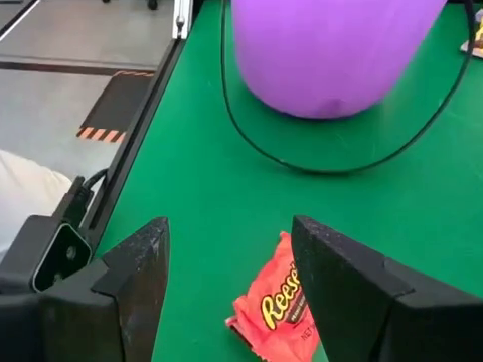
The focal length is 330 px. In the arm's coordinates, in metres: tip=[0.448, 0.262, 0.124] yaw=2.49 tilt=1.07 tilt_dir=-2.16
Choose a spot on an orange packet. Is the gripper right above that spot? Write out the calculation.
Orange packet: at (274, 309)
Spot straight below the gripper: (236, 322)
Error right in the picture ~ 0.022 m
Error up in the picture ~ 0.007 m
Picture right, in the arm's axes = (cos(yaw), sin(yaw)) = (cos(2.49), sin(2.49)) = (-0.795, 0.606)
Picture up, in the arm's axes = (-sin(yaw), cos(yaw)) = (-0.606, -0.795)
Move = error right * picture right + error up * picture up = 0.022 * (-0.795, 0.606) + 0.007 * (-0.606, -0.795) = (-0.022, 0.008) m
Target = tip + move = (0.448, 0.262) + (-0.022, 0.008) = (0.426, 0.270) m
Distance to move = sqrt((-0.022)**2 + 0.008**2) = 0.023 m
Lined up (within 0.02 m)? 0.023 >= 0.02, so no
